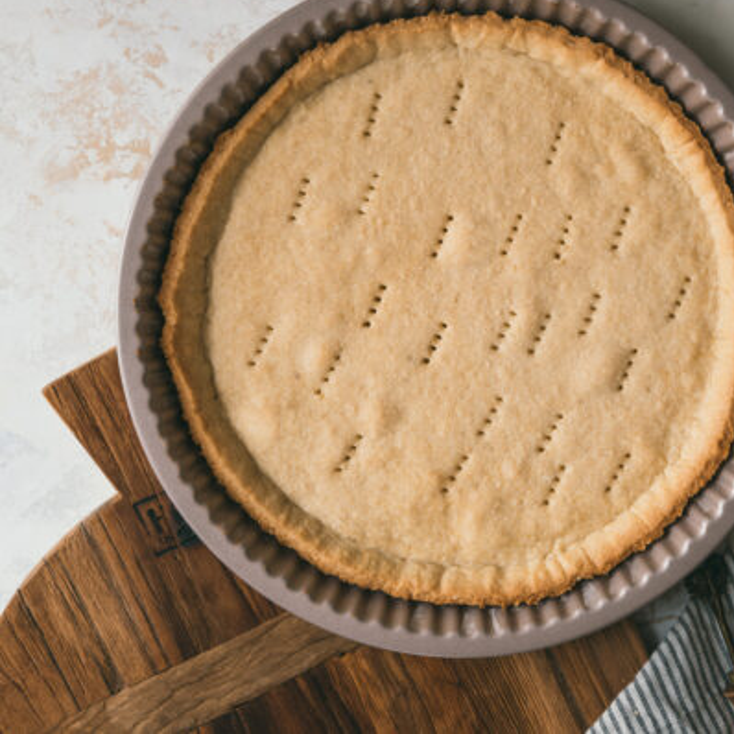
the golden brown crust at <244, 463> range from camera (mm)	567
the grey metal tart pan at <378, 605> camera distance (mm)	561
spatial distance the golden brown crust at <244, 463> to the grey metal tart pan at <378, 605> (mm)	81
